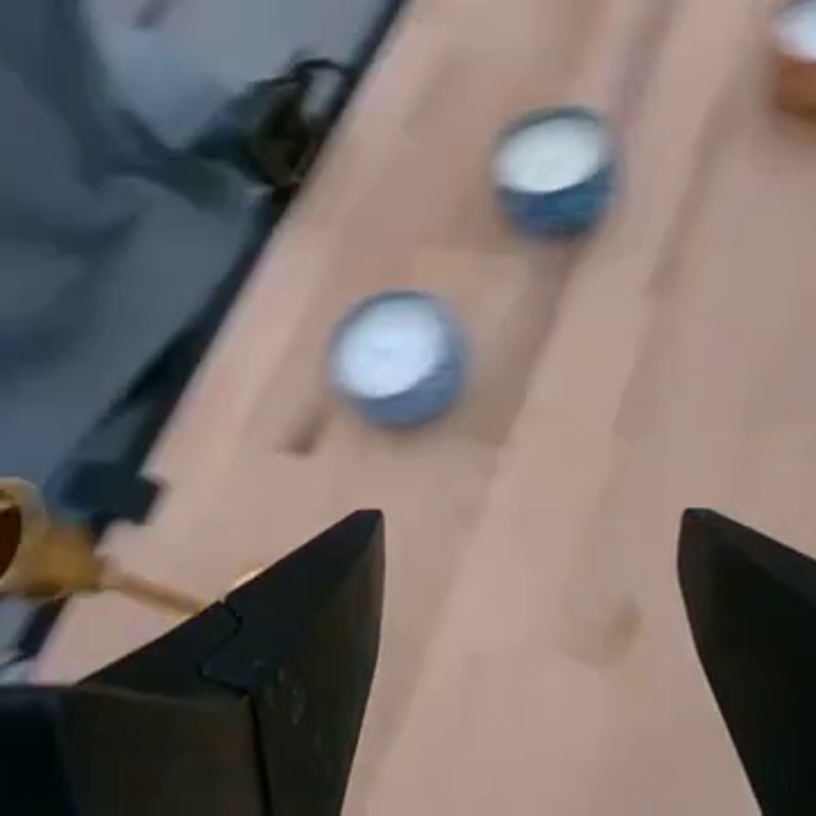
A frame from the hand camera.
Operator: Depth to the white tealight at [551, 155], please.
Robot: 14.6 inches
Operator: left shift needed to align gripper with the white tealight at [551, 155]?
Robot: no
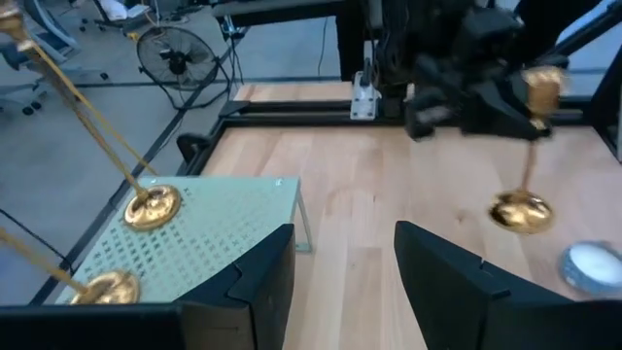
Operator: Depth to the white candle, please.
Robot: 14.3 inches
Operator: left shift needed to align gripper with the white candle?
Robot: no
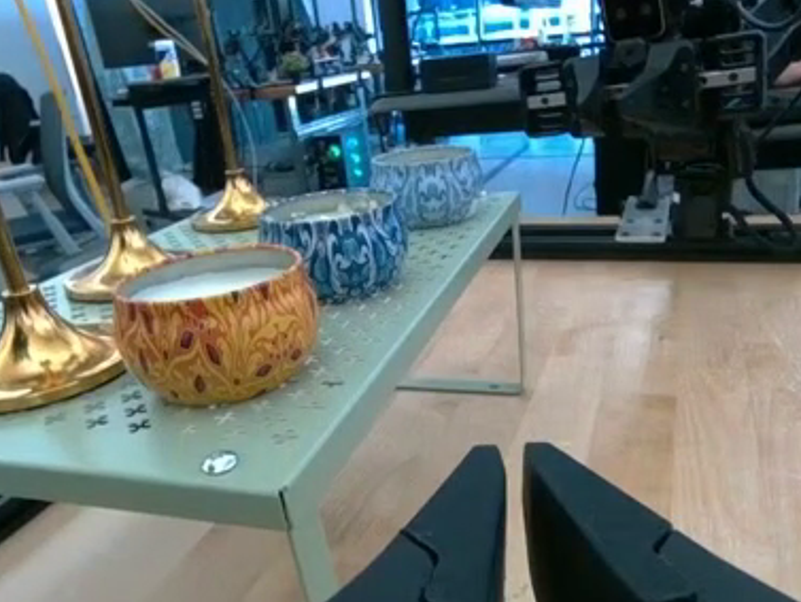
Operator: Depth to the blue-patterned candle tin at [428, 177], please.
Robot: 14.0 inches
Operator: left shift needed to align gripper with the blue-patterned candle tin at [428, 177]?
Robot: yes
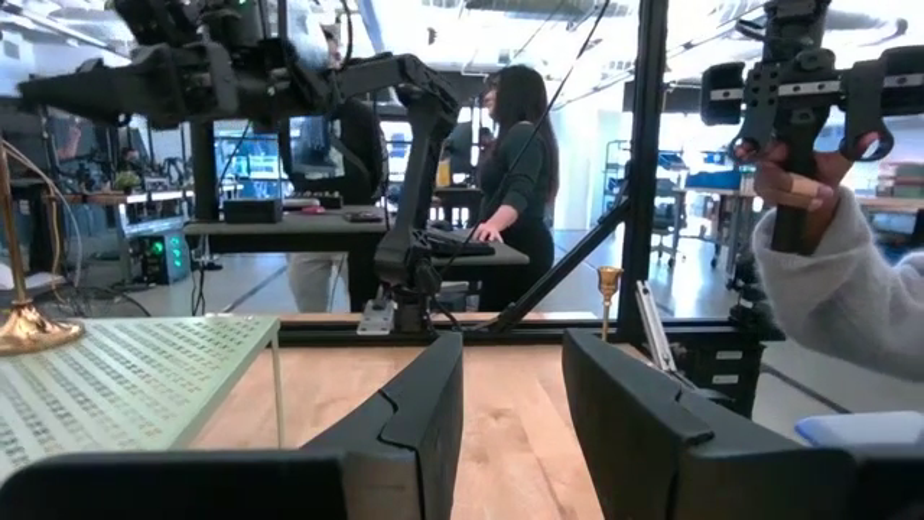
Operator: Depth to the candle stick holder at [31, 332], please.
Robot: 13.2 inches
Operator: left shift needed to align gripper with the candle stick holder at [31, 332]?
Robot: yes
